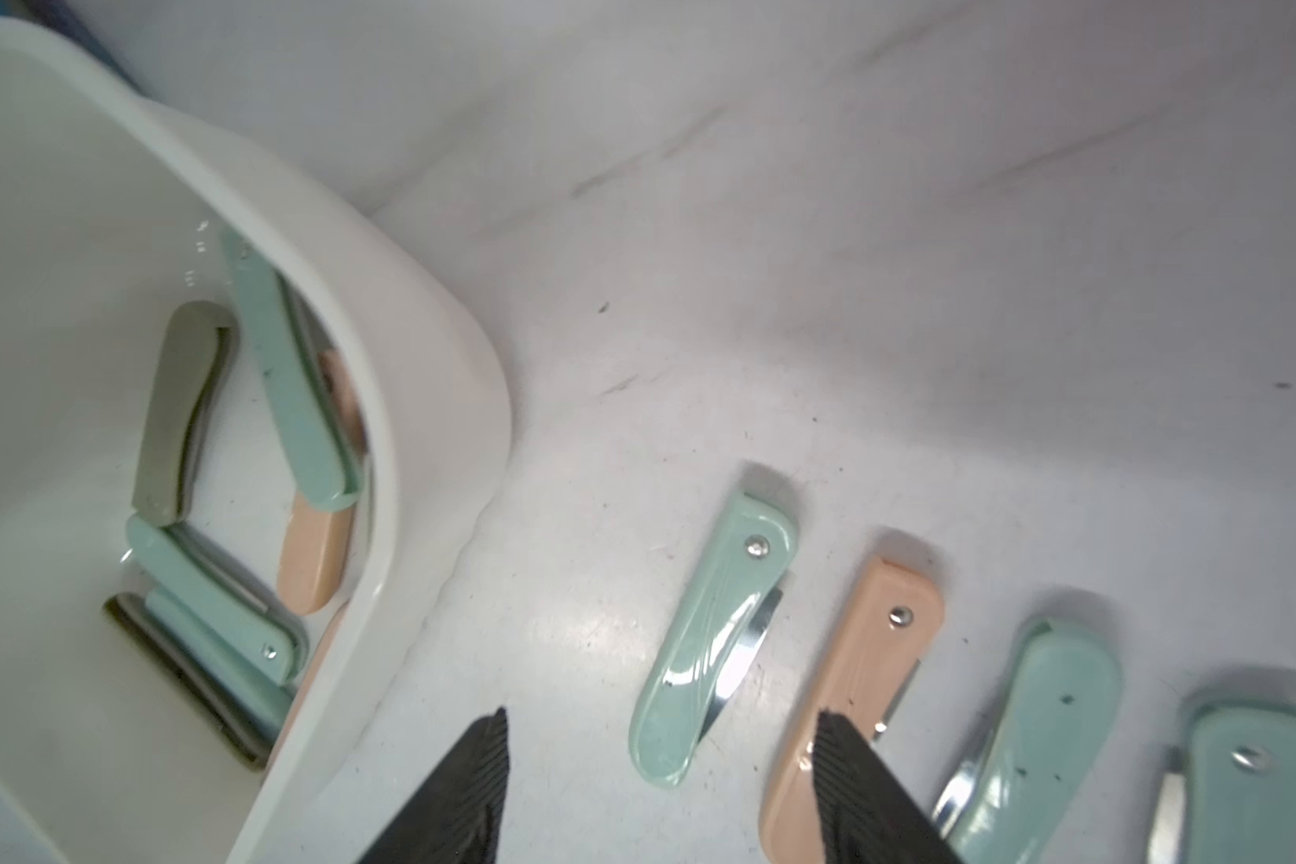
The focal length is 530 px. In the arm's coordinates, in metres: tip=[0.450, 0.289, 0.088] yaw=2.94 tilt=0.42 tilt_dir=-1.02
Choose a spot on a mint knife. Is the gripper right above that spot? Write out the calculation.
Mint knife: at (707, 627)
Going straight down, the gripper lands at: (722, 601)
Offset right in the picture ≈ -0.005 m
Offset up in the picture ≈ -0.009 m
Picture right, in the arm's axes = (cos(yaw), sin(yaw)) = (cos(2.94), sin(2.94)) = (-0.980, 0.200)
Picture up, in the arm's axes = (-sin(yaw), cos(yaw)) = (-0.200, -0.980)
Move = offset right × picture right + offset up × picture up = -0.005 × (-0.980, 0.200) + (-0.009) × (-0.200, -0.980) = (0.007, 0.008) m
New position = tip + move = (0.450, 0.289) + (0.007, 0.008) = (0.457, 0.297) m
Length of the move = √(0.007² + 0.008²) = 0.011 m
Lined up (within 0.02 m)? 0.011 < 0.02, so yes
